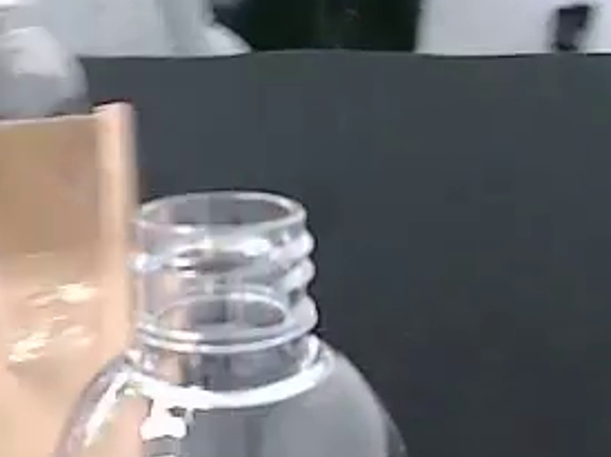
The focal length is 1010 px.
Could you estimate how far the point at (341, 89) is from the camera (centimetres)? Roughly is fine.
40 centimetres.
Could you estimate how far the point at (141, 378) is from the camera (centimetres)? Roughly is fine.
11 centimetres.
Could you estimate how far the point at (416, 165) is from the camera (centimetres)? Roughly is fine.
36 centimetres.
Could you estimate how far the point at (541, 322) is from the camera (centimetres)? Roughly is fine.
30 centimetres.
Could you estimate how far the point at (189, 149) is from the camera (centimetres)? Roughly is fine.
37 centimetres.
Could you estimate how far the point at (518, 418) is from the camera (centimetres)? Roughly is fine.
27 centimetres.
